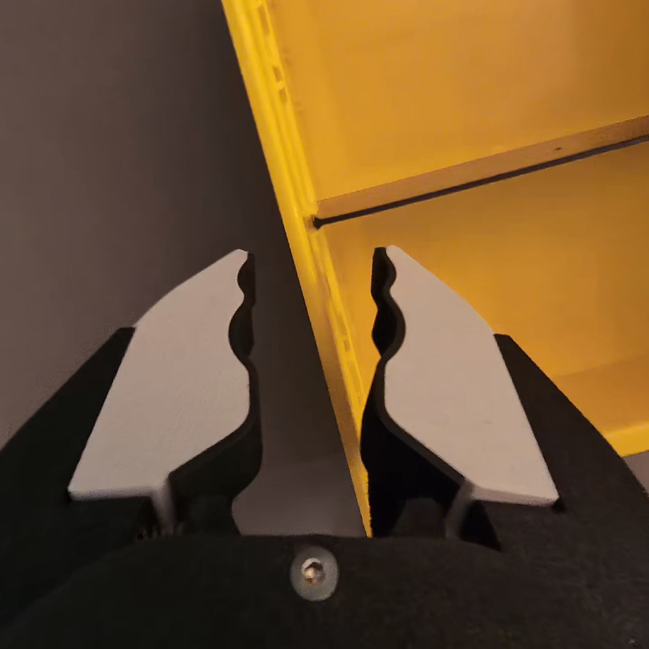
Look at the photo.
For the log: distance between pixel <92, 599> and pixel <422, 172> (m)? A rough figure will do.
distance from pixel <92, 599> to pixel <422, 172> is roughly 0.20m
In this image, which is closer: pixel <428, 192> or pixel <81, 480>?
Of pixel <81, 480> and pixel <428, 192>, the one nearer the lens is pixel <81, 480>.
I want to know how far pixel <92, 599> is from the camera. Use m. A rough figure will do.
Pixel <92, 599> lies at roughly 0.05m from the camera.
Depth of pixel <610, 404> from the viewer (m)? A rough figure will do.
The estimated depth of pixel <610, 404> from the camera is 0.22m.
